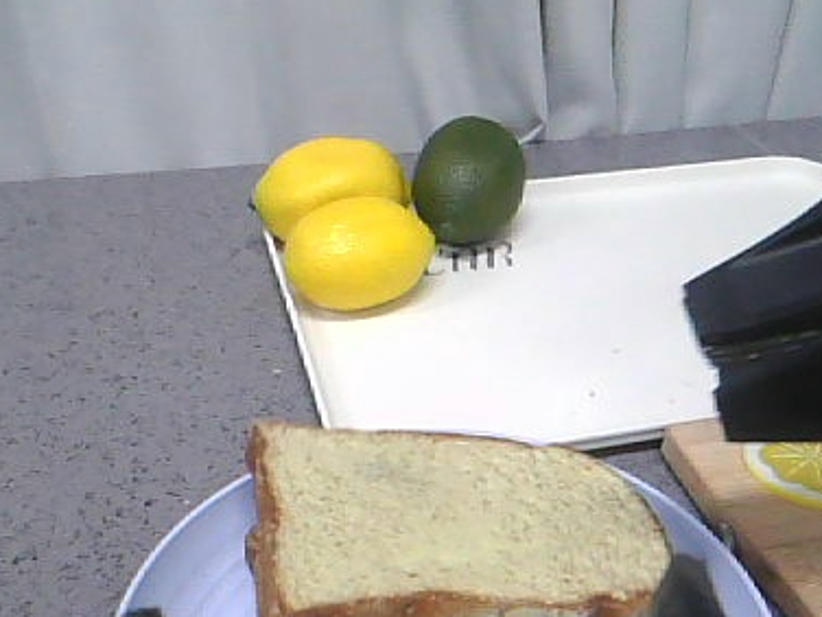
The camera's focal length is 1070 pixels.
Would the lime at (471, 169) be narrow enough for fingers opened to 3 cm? no
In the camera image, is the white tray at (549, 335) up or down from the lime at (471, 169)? down
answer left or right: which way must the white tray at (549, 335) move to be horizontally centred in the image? left
